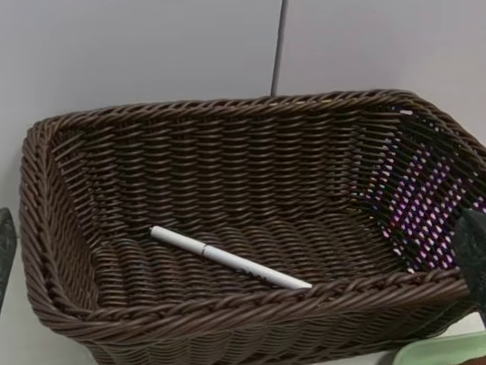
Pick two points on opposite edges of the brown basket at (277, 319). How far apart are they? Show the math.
Real size ≈ 19.0 cm
Opposite edges: (273, 97), (308, 363)
Size in the image = √((308 − 273)² + (363 − 97)²) = 268 px
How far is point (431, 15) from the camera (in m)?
0.42
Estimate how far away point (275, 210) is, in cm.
47.5
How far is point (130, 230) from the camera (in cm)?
45.8
